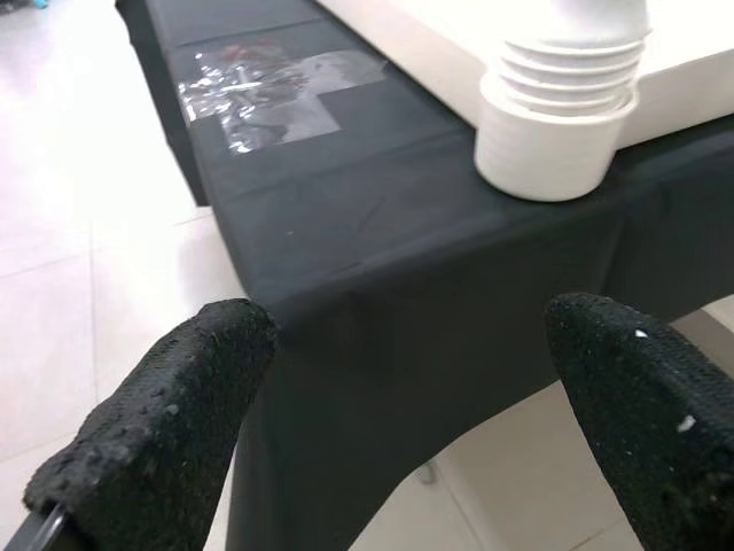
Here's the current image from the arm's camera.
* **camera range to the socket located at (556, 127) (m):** 0.18
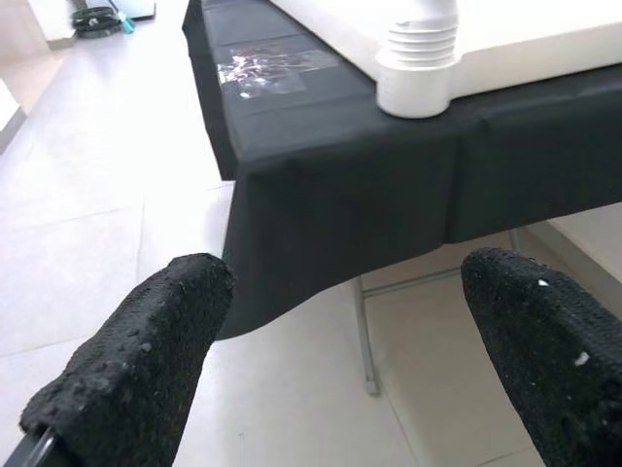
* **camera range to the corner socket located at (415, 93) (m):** 0.26
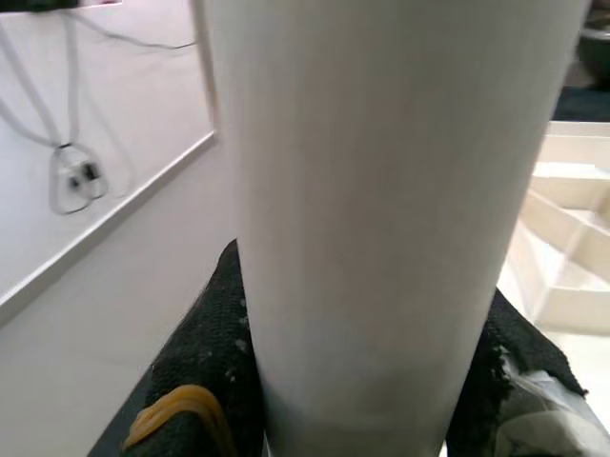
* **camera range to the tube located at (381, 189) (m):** 0.05
